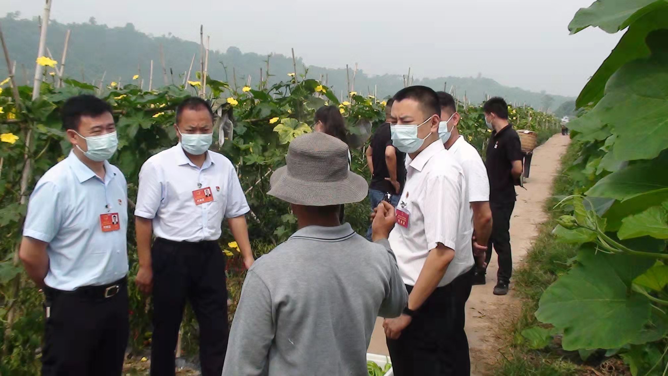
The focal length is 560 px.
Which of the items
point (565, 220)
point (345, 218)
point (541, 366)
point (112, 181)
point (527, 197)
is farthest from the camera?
point (527, 197)

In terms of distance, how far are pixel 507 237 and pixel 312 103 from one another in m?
2.17

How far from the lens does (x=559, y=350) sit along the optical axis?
12.7ft

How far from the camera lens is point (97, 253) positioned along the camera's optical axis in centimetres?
262

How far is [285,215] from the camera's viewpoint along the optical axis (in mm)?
5438

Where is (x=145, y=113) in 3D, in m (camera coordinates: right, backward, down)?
(-1.35, -3.99, -0.53)

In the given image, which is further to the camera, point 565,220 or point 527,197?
point 527,197

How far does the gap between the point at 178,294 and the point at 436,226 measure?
1.61 meters

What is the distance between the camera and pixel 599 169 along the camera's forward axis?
4.15ft

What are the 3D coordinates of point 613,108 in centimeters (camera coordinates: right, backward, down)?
(49, -97, -14)

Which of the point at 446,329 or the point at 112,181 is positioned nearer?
the point at 446,329

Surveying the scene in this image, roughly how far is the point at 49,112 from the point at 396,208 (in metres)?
2.20

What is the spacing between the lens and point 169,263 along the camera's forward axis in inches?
121

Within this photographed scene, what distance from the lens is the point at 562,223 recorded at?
1050mm

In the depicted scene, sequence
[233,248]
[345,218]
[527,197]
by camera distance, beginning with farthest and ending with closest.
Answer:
[527,197] > [345,218] > [233,248]

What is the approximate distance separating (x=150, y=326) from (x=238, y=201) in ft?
4.19

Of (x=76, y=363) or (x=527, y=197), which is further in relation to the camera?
(x=527, y=197)

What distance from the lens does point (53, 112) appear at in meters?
3.34

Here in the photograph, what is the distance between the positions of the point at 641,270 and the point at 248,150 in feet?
14.0

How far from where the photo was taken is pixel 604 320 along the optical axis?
105cm

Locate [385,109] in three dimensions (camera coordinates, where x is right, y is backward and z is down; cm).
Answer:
(58, -621, -87)

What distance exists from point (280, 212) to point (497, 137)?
7.70 feet

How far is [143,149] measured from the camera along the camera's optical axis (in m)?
4.09
